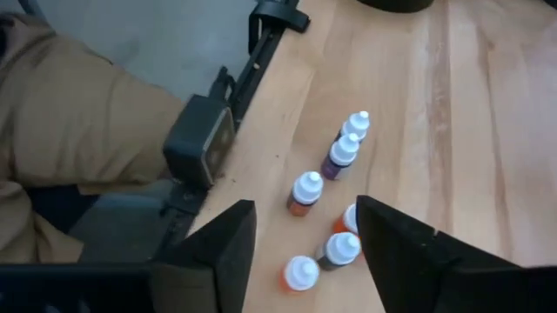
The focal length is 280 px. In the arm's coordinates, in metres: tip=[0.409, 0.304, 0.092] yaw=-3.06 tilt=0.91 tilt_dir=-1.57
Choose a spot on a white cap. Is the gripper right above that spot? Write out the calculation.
White cap: at (302, 268)
Spot straight below the gripper: (281, 257)
Gap right in the image ≈ 0.007 m
Gap up in the image ≈ -0.014 m
Image right, in the arm's axes = (cos(yaw), sin(yaw)) = (cos(-3.06), sin(-3.06)) = (-0.997, -0.082)
Image up, in the arm's axes = (-sin(yaw), cos(yaw)) = (0.082, -0.997)
Move = gap right · image right + gap up · image up = 0.007 · (-0.997, -0.082) + (-0.014) · (0.082, -0.997) = (-0.008, 0.013) m
New position = tip + move = (0.409, 0.304) + (-0.008, 0.013) = (0.401, 0.317) m
Length of the move = √((-0.008)² + 0.013²) = 0.015 m
Lined up (within 0.02 m)? 0.015 < 0.02, so yes
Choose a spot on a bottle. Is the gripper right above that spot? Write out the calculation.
Bottle: at (305, 195)
Spot straight below the gripper: (281, 257)
Gap right in the image ≈ 0.010 m
Gap up in the image ≈ 0.030 m
Image right, in the arm's axes = (cos(yaw), sin(yaw)) = (cos(-3.06), sin(-3.06)) = (-0.997, -0.082)
Image up, in the arm's axes = (-sin(yaw), cos(yaw)) = (0.082, -0.997)
Move = gap right · image right + gap up · image up = 0.010 · (-0.997, -0.082) + 0.030 · (0.082, -0.997) = (-0.008, -0.031) m
New position = tip + move = (0.409, 0.304) + (-0.008, -0.031) = (0.401, 0.273) m
Length of the move = √((-0.008)² + (-0.031)²) = 0.032 m
Lined up (within 0.02 m)? 0.032 ≥ 0.02, so no
